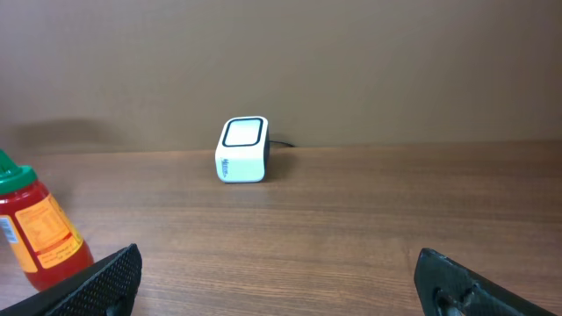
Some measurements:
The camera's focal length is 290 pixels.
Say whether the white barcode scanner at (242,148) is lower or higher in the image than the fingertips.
Higher.

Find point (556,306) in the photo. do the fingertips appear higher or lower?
Higher.

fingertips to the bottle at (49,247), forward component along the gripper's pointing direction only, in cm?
15.9 centimeters.

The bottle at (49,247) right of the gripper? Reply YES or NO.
NO.

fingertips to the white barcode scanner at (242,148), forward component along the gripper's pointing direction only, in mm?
397 millimeters.

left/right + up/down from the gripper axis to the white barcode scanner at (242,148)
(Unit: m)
Left 0.066 meters, down 0.127 meters.

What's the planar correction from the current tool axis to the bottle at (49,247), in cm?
Left 24.4 centimeters, down 14.1 centimeters.

